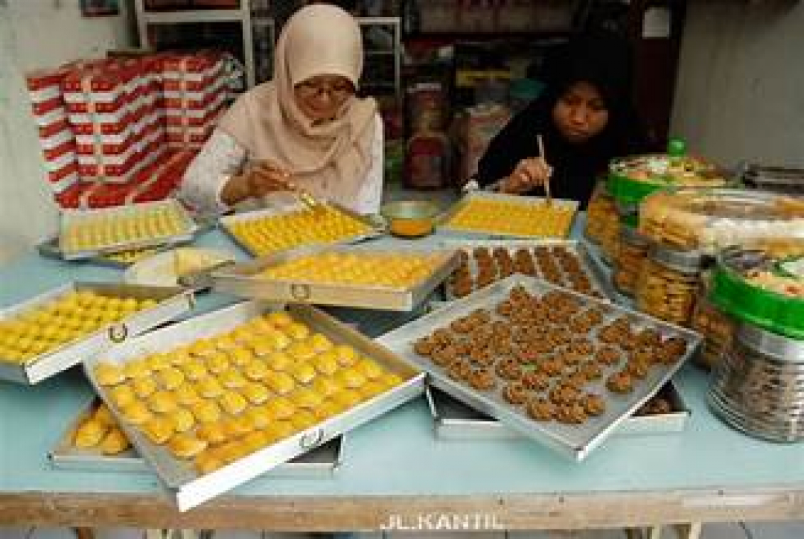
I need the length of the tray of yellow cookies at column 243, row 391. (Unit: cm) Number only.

38.7

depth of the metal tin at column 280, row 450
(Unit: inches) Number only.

42.5

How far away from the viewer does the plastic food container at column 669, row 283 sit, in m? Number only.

1.306

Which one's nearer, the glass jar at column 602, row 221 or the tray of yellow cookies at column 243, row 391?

tray of yellow cookies

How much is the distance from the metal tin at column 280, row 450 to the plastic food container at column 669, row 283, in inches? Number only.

22.6

